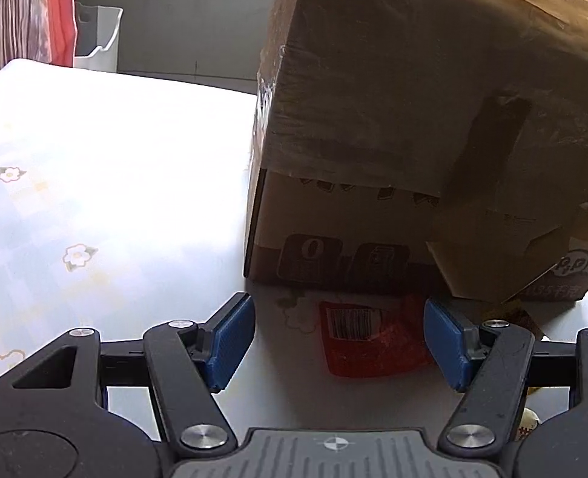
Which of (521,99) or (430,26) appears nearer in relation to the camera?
(430,26)

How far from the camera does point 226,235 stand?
1.073ft

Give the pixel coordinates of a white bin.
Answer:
[101,36]

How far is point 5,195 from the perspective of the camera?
30.4 centimetres

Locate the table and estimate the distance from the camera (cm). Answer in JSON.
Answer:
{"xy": [43, 163], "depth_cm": 33.8}

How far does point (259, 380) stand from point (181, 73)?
141.4 centimetres

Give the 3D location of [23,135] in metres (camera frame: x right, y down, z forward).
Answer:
(-0.253, -0.088, 0.357)

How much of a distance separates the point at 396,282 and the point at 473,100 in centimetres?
14.0

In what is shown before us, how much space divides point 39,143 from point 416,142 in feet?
1.061

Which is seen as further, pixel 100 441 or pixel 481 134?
pixel 481 134

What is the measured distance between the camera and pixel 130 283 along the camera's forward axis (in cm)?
28.1

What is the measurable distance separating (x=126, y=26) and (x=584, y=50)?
1444 millimetres

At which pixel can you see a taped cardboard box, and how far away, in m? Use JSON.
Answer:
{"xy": [467, 102], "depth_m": 0.200}

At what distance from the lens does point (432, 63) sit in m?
0.185

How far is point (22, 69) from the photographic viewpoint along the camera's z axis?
0.439m

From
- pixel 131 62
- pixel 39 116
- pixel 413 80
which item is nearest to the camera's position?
pixel 413 80

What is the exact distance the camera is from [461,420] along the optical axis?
0.065m

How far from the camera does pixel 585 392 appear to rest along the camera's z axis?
6.5cm

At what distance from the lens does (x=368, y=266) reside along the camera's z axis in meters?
0.288

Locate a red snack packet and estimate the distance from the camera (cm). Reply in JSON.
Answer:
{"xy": [370, 341], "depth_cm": 27.8}

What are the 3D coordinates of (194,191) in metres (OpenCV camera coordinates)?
(-0.079, -0.037, 0.353)
